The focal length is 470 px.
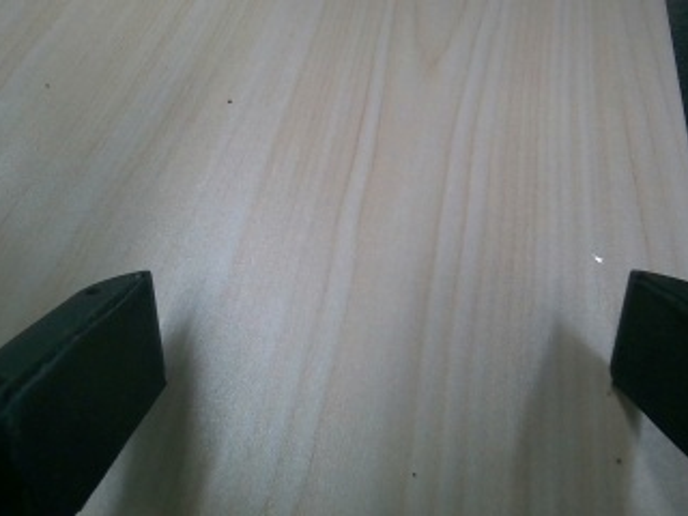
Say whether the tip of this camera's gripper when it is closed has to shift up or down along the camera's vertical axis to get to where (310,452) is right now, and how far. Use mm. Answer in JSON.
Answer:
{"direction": "down", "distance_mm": 31}

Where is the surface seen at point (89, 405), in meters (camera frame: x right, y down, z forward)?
(-0.035, 0.020, 0.063)

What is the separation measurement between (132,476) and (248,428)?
2.3 cm

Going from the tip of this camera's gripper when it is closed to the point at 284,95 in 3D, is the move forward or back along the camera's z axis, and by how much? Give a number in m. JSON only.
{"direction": "forward", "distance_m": 0.019}

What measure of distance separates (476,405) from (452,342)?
0.044 feet

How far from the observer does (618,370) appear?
94 millimetres

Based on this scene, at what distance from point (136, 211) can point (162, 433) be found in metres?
0.053

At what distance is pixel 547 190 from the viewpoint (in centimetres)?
11.8

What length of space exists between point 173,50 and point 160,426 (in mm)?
109

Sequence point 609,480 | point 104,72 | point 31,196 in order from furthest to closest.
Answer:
point 104,72, point 31,196, point 609,480

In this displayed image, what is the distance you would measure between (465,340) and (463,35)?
9.8 centimetres

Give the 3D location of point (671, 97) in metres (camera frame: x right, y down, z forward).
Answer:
(0.094, -0.046, 0.134)

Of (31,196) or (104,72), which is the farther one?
(104,72)

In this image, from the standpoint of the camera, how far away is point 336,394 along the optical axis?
94 mm

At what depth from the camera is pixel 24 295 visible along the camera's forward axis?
0.102 metres

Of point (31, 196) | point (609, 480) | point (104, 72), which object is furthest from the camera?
point (104, 72)

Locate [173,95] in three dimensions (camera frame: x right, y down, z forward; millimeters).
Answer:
(-48, -46, 131)

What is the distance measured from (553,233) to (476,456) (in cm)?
5.6

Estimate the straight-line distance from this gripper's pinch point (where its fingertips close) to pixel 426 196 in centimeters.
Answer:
2.5

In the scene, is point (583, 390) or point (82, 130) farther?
point (82, 130)

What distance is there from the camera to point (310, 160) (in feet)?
0.397

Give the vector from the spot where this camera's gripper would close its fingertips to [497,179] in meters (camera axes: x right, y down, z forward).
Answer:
(0.030, -0.027, 0.007)

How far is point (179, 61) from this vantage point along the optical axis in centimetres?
13.7

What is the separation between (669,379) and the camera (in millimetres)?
70

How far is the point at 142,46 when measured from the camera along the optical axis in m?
0.140

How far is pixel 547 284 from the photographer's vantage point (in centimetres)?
10.6
